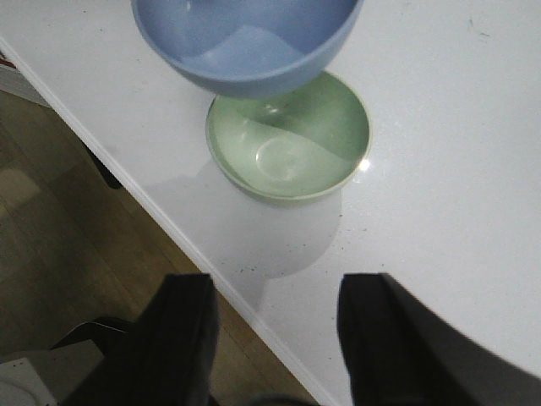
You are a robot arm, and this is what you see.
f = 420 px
What depth does the camera see pixel <344, 258> at? Reply in plain English. Answer: About 14 in.
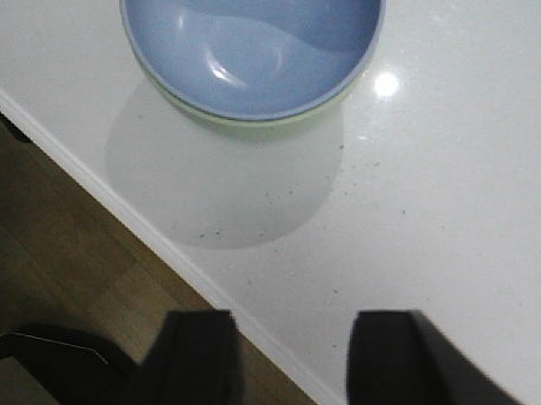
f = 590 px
What depth does the camera see pixel <274, 155> at? Reply in plain English. Answer: About 14 in.
